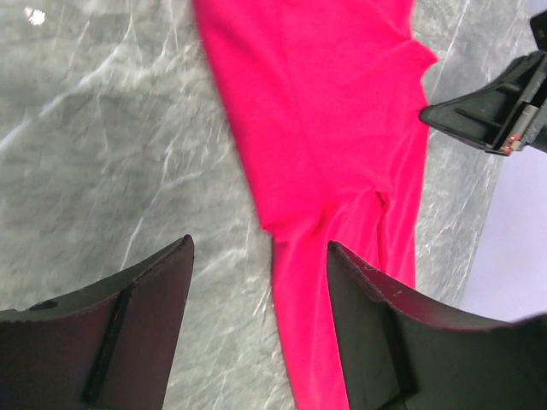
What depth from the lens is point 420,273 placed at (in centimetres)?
52.1

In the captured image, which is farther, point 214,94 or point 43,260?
point 214,94

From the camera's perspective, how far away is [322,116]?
26.6cm

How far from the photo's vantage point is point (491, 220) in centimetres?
70.5

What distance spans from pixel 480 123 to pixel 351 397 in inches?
13.34

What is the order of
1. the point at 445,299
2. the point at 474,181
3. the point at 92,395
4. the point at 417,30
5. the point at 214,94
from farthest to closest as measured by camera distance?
the point at 445,299 > the point at 474,181 > the point at 417,30 > the point at 214,94 > the point at 92,395

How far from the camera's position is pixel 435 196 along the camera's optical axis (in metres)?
0.485

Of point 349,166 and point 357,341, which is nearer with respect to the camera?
point 357,341

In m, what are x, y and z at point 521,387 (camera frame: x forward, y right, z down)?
(0.038, 0.029, 0.021)

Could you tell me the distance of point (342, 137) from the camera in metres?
0.285

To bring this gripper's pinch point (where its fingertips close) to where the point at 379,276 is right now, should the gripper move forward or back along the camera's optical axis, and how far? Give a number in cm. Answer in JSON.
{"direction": "back", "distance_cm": 4.8}

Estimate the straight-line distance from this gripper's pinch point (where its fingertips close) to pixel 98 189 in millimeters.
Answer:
98

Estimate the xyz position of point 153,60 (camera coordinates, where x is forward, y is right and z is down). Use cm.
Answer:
(18.4, -6.6, -8.1)

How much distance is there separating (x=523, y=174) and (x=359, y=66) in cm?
58.3

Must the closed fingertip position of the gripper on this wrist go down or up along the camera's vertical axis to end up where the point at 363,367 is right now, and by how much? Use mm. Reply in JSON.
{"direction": "down", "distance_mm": 26}

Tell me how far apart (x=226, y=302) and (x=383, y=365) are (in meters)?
0.203

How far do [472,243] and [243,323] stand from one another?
1.894 ft

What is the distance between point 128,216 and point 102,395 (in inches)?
5.28

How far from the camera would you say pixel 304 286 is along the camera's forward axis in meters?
0.303

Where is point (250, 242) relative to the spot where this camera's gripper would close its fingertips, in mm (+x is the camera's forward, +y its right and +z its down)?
(116, -11, 10)

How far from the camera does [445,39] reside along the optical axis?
0.393m

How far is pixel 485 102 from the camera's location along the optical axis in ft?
1.105

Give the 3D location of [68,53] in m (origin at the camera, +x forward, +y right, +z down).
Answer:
(0.158, -0.097, -0.073)

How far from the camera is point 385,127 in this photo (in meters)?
0.319

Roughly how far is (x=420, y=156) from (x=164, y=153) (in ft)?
0.976

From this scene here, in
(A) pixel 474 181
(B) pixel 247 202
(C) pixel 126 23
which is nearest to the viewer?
(C) pixel 126 23

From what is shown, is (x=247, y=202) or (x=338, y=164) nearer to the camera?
(x=247, y=202)
